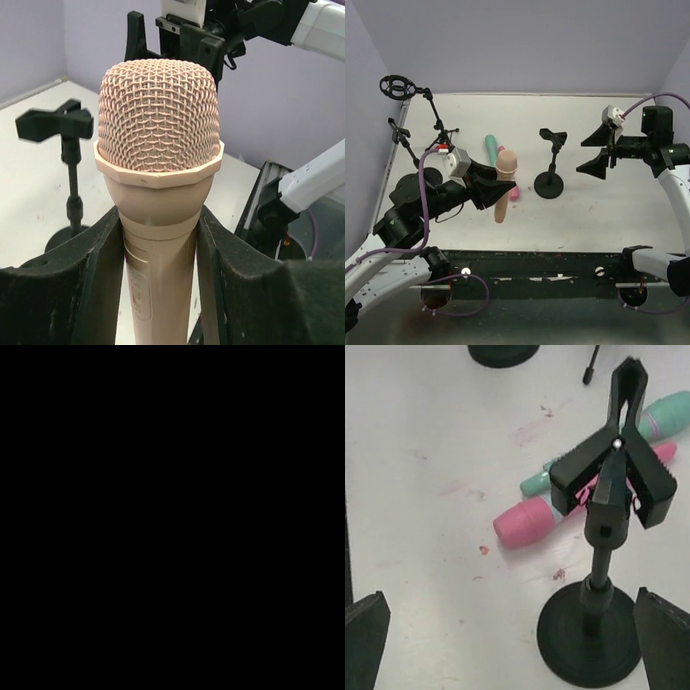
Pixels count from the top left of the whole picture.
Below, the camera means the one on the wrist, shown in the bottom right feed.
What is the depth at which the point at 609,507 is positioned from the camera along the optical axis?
0.592ft

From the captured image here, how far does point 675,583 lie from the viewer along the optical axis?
0.456 metres

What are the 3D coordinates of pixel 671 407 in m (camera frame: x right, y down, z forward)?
(0.183, -0.130, 0.519)

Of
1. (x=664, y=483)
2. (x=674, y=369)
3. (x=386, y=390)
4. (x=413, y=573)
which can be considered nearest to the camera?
(x=664, y=483)

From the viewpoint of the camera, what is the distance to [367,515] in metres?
0.546

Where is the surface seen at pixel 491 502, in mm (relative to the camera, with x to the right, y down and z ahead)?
(-31, -17, 533)

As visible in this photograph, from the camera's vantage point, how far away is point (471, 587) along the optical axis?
18.96 inches

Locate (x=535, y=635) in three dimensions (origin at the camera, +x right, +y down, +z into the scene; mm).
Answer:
(19, 123, 447)

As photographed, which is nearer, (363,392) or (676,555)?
(676,555)

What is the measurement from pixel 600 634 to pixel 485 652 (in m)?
0.120

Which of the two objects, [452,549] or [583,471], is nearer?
[583,471]

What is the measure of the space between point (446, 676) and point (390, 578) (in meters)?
0.133

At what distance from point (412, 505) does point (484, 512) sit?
0.305 feet

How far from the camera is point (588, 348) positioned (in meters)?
0.639

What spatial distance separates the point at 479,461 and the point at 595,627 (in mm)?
263

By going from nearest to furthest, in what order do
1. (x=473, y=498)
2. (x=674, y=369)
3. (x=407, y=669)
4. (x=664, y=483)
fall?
1. (x=664, y=483)
2. (x=407, y=669)
3. (x=473, y=498)
4. (x=674, y=369)

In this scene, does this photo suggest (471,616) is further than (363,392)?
No

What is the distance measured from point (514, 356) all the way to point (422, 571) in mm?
336

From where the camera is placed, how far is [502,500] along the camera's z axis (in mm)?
532

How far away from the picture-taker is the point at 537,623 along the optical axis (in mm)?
447

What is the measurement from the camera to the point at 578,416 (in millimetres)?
581

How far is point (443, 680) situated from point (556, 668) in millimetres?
118

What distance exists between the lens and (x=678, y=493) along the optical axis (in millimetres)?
507
